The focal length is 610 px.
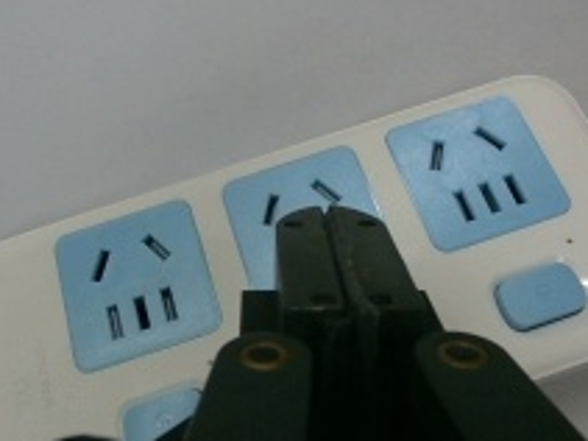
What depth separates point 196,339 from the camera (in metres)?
0.132

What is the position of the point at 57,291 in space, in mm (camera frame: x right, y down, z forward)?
(-55, 17, 139)

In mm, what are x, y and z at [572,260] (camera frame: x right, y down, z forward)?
(62, 9, 136)

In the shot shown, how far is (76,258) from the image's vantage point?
5.57 inches

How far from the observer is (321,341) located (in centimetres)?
7.6

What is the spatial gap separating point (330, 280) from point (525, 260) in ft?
0.233

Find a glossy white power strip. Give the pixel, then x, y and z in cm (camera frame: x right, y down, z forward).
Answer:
[207,269], at (-2.0, 1.1, 13.8)

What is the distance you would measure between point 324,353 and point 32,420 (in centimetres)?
8.4

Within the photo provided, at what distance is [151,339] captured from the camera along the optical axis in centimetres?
13.3

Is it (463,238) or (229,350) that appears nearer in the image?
(229,350)

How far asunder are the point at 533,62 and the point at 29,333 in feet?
0.543

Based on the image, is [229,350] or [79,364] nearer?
[229,350]

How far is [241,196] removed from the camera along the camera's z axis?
145mm

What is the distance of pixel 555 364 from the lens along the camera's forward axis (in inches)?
5.03

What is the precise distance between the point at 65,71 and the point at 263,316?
0.150m

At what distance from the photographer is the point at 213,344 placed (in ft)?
0.432

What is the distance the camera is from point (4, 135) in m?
0.190

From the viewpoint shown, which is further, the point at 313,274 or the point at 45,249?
the point at 45,249
